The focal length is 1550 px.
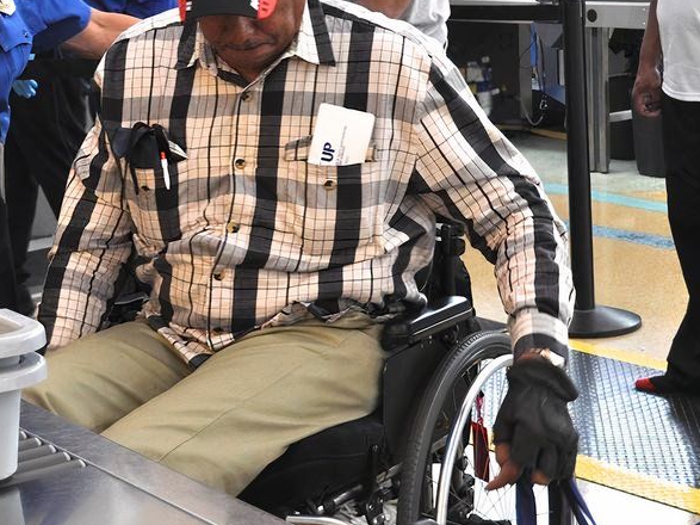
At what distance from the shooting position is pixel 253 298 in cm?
224

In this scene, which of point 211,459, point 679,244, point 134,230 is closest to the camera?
point 211,459

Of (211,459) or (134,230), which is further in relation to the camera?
(134,230)

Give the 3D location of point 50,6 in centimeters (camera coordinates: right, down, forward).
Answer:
(-55, -47, 279)

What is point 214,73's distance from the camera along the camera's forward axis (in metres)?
2.29

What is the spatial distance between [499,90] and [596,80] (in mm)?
938

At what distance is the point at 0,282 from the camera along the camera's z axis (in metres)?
2.71

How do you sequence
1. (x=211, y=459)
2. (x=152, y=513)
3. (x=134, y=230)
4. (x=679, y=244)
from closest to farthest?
(x=152, y=513)
(x=211, y=459)
(x=134, y=230)
(x=679, y=244)

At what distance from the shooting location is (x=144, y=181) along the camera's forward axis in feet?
7.56

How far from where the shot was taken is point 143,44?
235cm

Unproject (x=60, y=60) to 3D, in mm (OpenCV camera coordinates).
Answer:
(-873, -608, 4598)

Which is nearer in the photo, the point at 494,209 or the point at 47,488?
the point at 47,488

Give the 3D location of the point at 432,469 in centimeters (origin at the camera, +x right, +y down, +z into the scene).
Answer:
(12, 31, 238)

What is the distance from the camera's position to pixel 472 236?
2267 mm

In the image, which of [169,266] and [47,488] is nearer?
[47,488]

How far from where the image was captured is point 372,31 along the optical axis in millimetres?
2270

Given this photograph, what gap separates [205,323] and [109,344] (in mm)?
148

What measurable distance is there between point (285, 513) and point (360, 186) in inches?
18.6

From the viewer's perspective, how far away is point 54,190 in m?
4.86

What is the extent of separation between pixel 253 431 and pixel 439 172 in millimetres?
471

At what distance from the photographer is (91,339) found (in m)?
2.32

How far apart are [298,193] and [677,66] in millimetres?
1805

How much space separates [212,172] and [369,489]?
512 millimetres
